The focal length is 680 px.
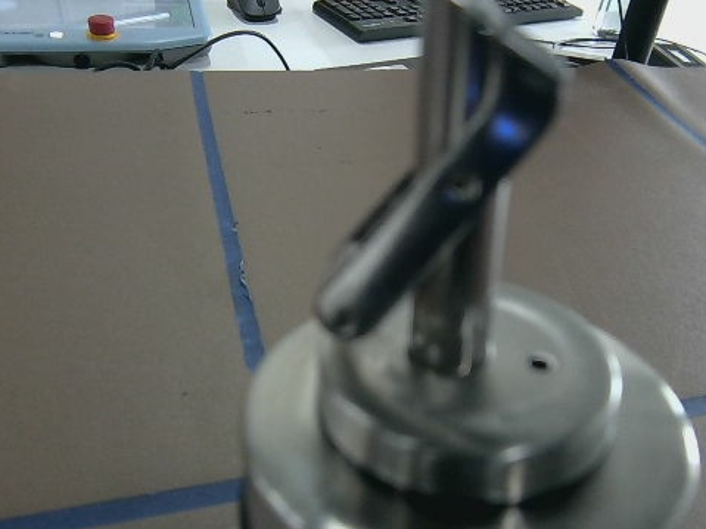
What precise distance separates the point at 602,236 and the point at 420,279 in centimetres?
33.8

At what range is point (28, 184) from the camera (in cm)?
41.3

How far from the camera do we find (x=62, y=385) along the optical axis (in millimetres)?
296

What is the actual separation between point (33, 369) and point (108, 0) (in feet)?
2.366

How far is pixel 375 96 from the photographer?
22.33 inches

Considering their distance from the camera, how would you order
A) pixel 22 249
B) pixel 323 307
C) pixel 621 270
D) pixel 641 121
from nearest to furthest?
pixel 323 307
pixel 22 249
pixel 621 270
pixel 641 121

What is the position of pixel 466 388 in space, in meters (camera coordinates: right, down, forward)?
(0.023, 0.025, 0.135)

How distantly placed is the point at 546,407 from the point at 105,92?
47.8 centimetres

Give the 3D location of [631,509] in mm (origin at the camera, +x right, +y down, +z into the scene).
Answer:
(52, 46, 126)

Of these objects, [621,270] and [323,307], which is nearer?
[323,307]

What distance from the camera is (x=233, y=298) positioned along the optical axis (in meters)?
0.352

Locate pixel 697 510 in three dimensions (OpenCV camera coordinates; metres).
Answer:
(0.142, 0.102, 0.279)

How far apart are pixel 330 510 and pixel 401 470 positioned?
0.015m

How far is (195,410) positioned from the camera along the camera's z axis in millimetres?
292

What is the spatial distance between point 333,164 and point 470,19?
358mm

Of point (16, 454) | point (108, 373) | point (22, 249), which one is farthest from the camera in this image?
point (22, 249)

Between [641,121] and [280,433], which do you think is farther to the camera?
[641,121]

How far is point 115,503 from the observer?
254 mm

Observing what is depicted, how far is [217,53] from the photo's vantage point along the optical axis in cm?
84.9

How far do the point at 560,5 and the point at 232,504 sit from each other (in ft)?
3.567

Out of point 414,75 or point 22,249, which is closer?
point 22,249

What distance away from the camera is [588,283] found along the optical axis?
395 mm

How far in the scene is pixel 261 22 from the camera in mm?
969
